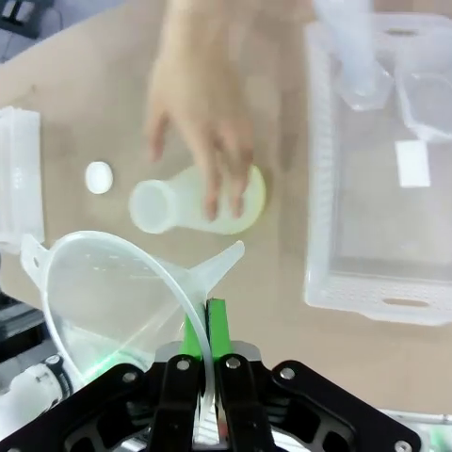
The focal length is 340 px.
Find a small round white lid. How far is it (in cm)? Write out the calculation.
Location: (97, 176)
Edge pixels: (98, 161), (98, 193)
Size in pixels = 193 − 161 = 32 px
Physical size ≈ 5.3 cm
Distance from the camera = focal length × physical size ÷ size in pixels = 340 × 5.3 ÷ 32 = 56.3 cm
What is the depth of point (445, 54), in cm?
26.8
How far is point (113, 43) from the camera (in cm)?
48.8
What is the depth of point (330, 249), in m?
0.38
